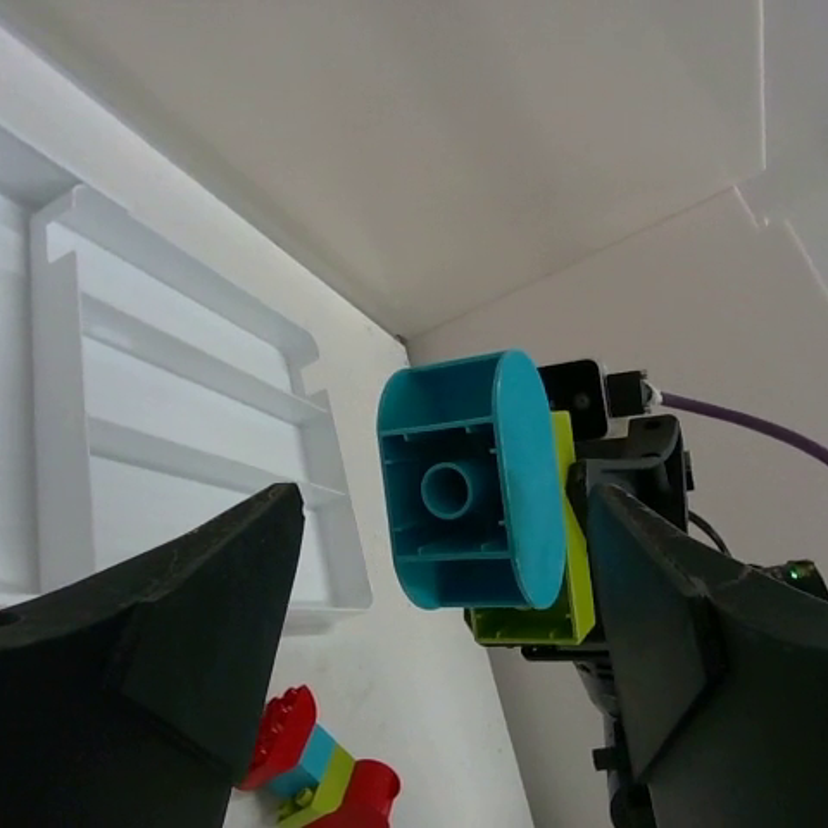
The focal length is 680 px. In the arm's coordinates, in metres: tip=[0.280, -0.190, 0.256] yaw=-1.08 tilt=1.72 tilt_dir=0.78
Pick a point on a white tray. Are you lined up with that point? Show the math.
White tray: at (118, 395)
Where the gripper would land if lowered straight down: (453, 497)
Error right in the image ≈ -0.004 m
Error up in the image ≈ 0.246 m
Image right, in the arm's axes = (cos(yaw), sin(yaw)) = (cos(-1.08), sin(-1.08)) = (0.471, -0.882)
Image up, in the arm's axes = (-sin(yaw), cos(yaw)) = (0.882, 0.471)
Move = error right × image right + error up × image up = -0.004 × (0.471, -0.882) + 0.246 × (0.882, 0.471) = (0.215, 0.119) m
Goal = tip + move = (0.280, -0.190) + (0.215, 0.119) = (0.495, -0.071) m
Distance to move = √(0.215² + 0.119²) = 0.246 m
Lined up (within 0.02 m)? 0.246 ≥ 0.02, so no
